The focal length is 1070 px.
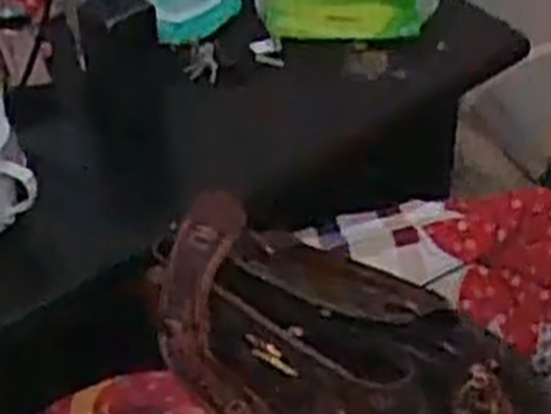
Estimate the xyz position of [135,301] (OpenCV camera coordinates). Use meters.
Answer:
(-0.123, 0.083, 0.987)

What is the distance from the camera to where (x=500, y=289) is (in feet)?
3.459

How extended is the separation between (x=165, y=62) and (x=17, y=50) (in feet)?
0.524

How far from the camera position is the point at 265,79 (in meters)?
1.279

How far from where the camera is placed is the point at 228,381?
81.2 cm

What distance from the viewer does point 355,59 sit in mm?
1298

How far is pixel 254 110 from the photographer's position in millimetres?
1320

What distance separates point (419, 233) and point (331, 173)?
0.373m

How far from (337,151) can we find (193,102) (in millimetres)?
214

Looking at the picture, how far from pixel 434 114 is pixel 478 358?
2.281ft

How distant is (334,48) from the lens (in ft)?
4.295

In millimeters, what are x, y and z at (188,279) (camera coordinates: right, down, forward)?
(-60, 51, 780)

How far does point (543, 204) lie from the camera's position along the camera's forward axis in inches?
44.03

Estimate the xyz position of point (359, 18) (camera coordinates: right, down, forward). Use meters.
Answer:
(0.105, -0.236, 1.329)

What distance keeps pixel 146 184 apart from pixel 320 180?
0.232m

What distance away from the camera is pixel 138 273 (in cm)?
97.8

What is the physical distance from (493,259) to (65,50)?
1.773 feet

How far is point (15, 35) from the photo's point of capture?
1.192 metres
